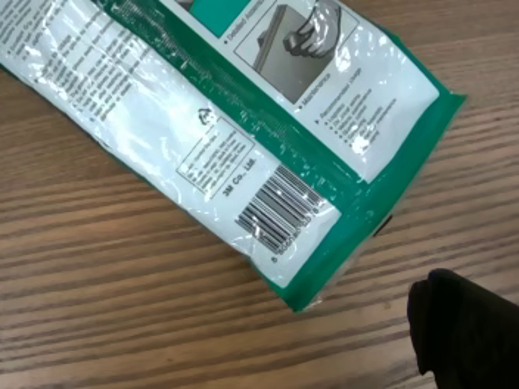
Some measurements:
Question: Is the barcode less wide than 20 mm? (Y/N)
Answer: N.

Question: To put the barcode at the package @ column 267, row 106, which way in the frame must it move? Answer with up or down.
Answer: up

